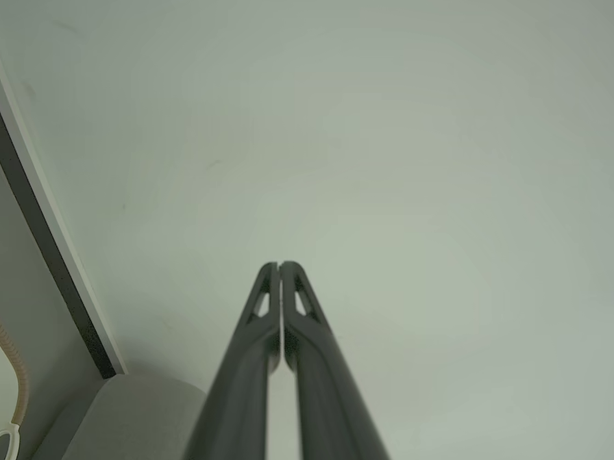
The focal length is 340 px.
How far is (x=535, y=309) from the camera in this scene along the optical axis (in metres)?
0.724

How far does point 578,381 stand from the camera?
83.1 centimetres

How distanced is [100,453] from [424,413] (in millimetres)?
769

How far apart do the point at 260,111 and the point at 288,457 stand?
97.1cm

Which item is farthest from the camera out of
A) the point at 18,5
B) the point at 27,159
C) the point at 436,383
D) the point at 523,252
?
the point at 436,383

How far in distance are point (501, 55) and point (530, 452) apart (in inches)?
42.96

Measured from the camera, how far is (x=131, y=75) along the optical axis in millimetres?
478

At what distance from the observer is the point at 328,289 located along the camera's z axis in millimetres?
685

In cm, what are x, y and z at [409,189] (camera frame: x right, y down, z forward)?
(17.2, -6.7, 59.0)

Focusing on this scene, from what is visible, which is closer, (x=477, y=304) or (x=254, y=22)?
(x=254, y=22)

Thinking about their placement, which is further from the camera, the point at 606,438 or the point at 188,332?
the point at 606,438

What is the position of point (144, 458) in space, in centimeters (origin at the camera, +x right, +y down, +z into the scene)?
(-27.2, 38.7, 51.2)

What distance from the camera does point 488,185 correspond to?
0.593m

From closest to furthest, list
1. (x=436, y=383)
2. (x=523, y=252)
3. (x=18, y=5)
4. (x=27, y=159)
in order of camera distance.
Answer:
1. (x=18, y=5)
2. (x=27, y=159)
3. (x=523, y=252)
4. (x=436, y=383)

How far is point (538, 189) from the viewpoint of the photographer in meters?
0.598

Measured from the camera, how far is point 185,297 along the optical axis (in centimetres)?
68.2

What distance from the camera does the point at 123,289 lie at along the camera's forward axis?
668mm

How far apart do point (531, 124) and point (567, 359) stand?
1.918 ft

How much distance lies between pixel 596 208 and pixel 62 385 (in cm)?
109.3

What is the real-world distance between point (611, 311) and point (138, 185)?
973 millimetres

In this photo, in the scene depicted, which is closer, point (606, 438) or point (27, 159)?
point (27, 159)

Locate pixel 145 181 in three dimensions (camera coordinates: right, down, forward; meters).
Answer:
(-0.278, -0.084, 0.557)

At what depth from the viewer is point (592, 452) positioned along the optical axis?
0.985 m
